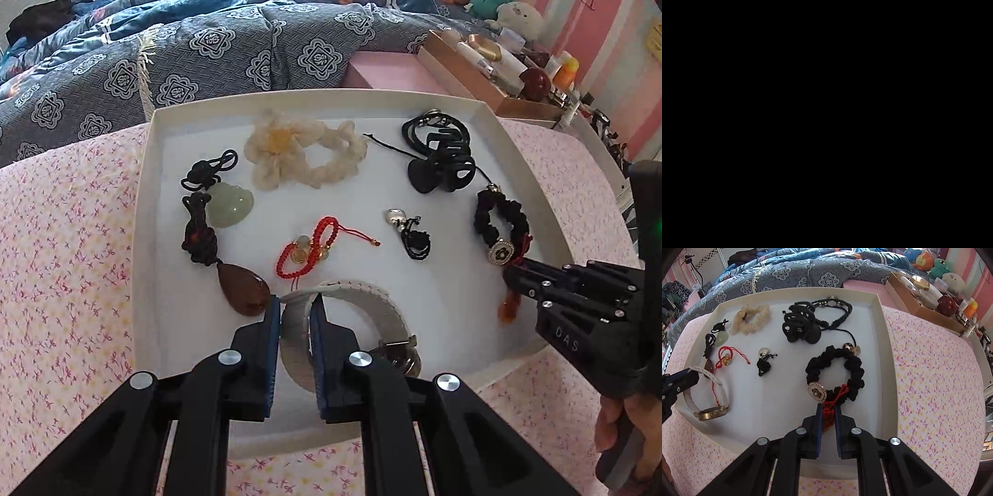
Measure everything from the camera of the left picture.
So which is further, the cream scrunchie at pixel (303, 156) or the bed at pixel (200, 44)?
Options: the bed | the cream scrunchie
the bed
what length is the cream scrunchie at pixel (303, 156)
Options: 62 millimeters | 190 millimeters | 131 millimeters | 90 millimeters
90 millimeters
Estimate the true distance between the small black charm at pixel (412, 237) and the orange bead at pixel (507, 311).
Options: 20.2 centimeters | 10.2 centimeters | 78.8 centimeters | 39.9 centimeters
10.2 centimeters
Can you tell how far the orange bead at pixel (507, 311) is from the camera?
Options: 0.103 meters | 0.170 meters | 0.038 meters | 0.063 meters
0.170 meters
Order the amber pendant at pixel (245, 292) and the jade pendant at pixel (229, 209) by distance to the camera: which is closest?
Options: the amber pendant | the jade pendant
the amber pendant
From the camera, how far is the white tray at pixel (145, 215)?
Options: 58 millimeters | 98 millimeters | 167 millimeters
167 millimeters
